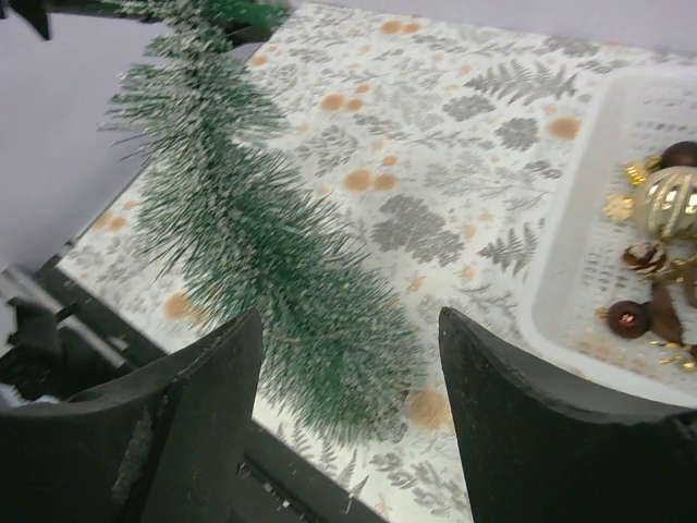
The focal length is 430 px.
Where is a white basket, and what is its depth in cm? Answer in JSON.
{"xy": [645, 108], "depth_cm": 47.1}
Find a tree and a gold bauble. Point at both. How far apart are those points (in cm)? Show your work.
Tree: at (229, 215), depth ≈ 22.7 cm
Gold bauble: at (664, 198), depth ≈ 41.1 cm
Offset in the image plane ≈ 37.2 cm
Depth offset = 41.1 - 22.7 = 18.4 cm
Distance = sqrt(offset in the image plane^2 + depth offset^2) = sqrt(37.2^2 + 18.4^2) = 41.5 cm
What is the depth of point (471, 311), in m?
0.477
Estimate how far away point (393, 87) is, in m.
0.689
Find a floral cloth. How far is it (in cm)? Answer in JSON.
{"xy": [437, 128], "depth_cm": 62.3}
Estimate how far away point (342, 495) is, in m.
0.421
